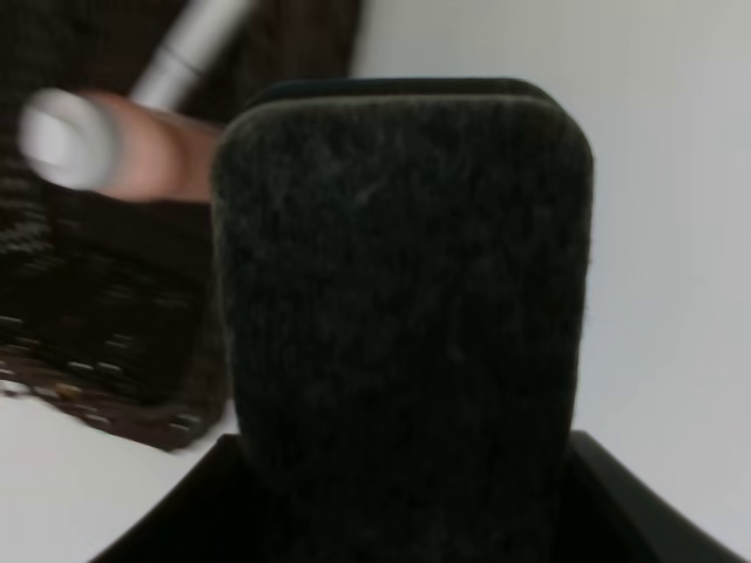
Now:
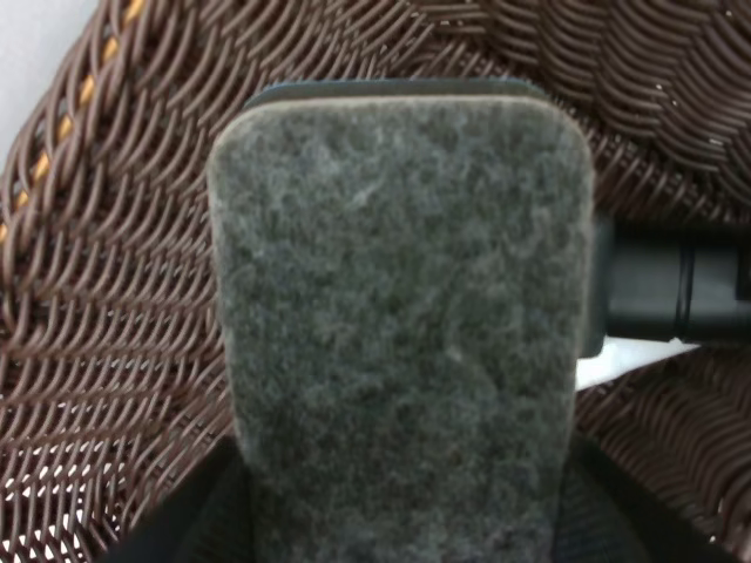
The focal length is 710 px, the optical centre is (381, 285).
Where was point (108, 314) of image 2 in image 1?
out of view
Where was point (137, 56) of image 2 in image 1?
out of view
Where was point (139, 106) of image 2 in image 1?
out of view
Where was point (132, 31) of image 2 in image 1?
out of view
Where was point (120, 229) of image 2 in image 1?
out of view
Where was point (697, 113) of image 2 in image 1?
out of view
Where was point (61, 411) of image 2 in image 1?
out of view
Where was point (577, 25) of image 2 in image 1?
out of view
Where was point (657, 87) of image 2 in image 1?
out of view
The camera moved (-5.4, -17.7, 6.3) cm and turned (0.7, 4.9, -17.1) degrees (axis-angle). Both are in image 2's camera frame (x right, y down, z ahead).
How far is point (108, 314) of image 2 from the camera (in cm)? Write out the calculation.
Match in image 1: out of view, so can't triangulate
Depth ≈ 20.8 cm
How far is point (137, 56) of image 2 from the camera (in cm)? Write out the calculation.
Match in image 1: out of view, so can't triangulate
Depth ≈ 16.3 cm
